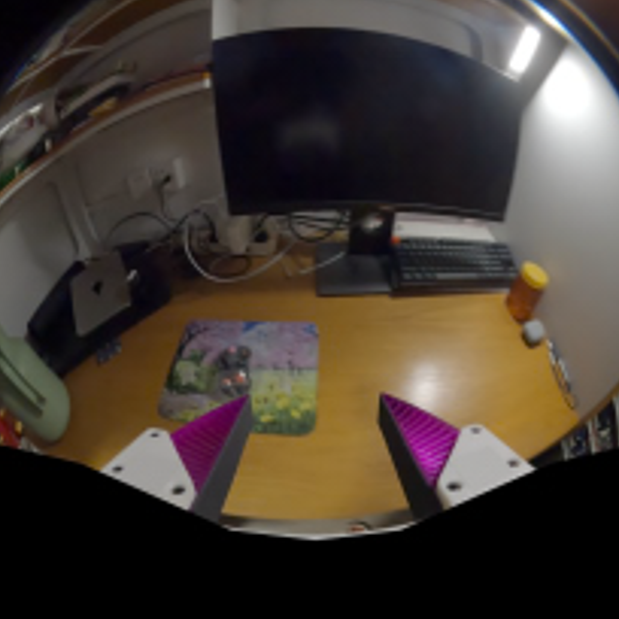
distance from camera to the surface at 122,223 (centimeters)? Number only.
68.2
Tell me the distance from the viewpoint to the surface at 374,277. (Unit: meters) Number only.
0.567
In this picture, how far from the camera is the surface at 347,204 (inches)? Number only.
16.8
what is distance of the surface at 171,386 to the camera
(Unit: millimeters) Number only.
401
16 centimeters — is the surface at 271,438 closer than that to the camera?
No.
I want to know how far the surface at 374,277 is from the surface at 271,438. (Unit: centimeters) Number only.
38.9
